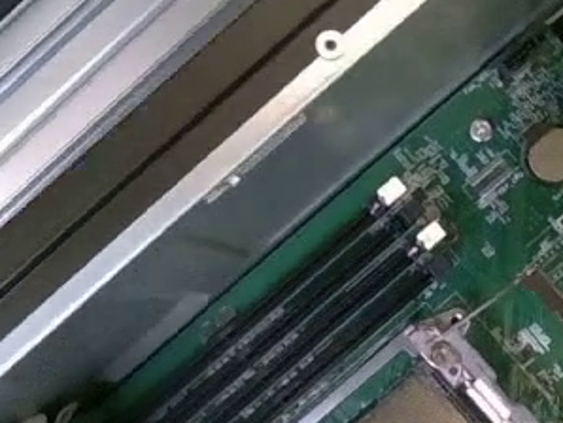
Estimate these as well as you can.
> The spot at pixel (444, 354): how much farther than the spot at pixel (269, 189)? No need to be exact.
~0.05 metres
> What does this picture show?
It shows a close view inside a piece of computer equipment, with a green circuit board, long black slots with white end clips, and a metal panel running diagonally across.
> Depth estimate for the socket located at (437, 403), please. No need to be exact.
~0.26 metres
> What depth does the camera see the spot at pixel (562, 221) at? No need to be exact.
~0.26 metres
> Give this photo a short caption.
Inside a computer case
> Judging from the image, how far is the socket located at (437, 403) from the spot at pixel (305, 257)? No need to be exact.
~0.07 metres
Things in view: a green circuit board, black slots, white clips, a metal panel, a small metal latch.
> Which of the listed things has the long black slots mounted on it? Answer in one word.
Board
